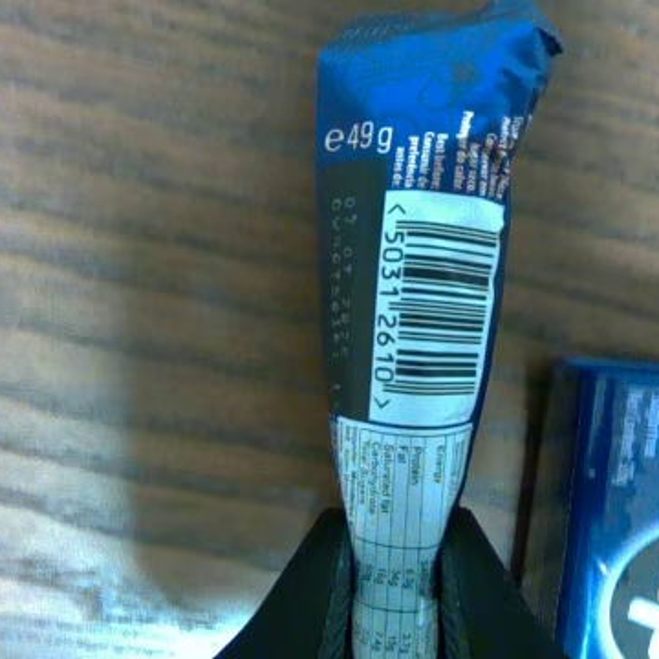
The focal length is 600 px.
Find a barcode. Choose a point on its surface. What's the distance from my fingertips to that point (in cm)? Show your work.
Where the fingertips would meet: pixel (384, 541), depth ≈ 9.5 cm
Barcode: pixel (442, 227), depth ≈ 7.7 cm
Forward = object depth - fingertip depth = 7.7 - 9.5 = -1.8 cm
Right of the fingertips ≈ 0.8 cm
Down from the fingertips ≈ -4.7 cm
Distance = √(forward² + right² + down²) = √((-1.8)² + 0.8² + (-4.7)²) = 5.1 cm
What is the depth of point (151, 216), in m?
0.100
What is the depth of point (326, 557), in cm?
7.5
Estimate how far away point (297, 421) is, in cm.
10.6
